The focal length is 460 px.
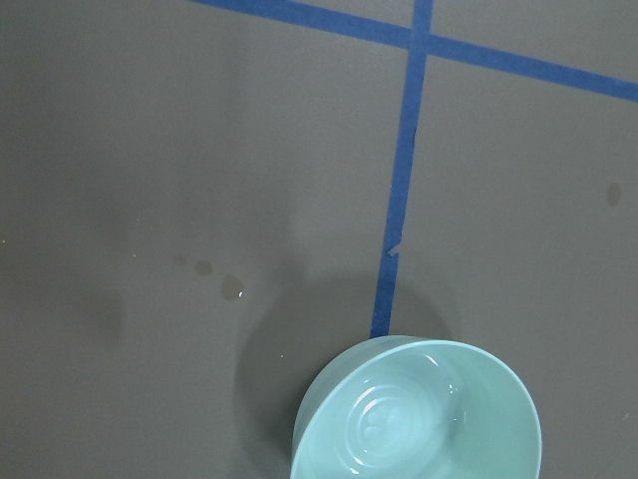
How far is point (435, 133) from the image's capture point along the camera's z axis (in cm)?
23.2

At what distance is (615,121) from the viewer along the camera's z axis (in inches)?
10.11

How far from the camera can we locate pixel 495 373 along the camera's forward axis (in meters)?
0.21

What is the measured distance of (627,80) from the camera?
0.839 ft

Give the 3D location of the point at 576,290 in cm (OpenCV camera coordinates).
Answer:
(14.7, 2.8, 26.3)

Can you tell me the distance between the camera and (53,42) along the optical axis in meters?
0.19

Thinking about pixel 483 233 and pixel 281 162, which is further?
pixel 483 233

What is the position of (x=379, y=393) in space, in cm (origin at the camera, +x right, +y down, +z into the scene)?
(3.1, 7.7, 23.5)

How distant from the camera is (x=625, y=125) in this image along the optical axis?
10.18 inches

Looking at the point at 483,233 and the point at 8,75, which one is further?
the point at 483,233

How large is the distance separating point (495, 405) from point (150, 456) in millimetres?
166

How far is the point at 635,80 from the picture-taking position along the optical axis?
0.26m

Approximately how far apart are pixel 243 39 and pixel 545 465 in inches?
11.24

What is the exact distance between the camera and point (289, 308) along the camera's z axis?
22.4 cm

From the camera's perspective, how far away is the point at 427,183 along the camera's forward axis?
0.769 feet

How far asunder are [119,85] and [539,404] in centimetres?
27.4

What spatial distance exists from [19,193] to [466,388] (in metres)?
0.23

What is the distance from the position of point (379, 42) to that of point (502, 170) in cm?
9.2

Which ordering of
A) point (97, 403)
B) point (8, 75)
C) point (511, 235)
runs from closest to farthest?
1. point (8, 75)
2. point (97, 403)
3. point (511, 235)

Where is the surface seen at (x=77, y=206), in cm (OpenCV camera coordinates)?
(-10.3, -1.5, 19.7)

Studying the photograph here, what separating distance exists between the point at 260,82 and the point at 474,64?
10.8 centimetres

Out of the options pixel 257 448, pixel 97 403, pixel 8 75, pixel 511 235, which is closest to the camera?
pixel 8 75
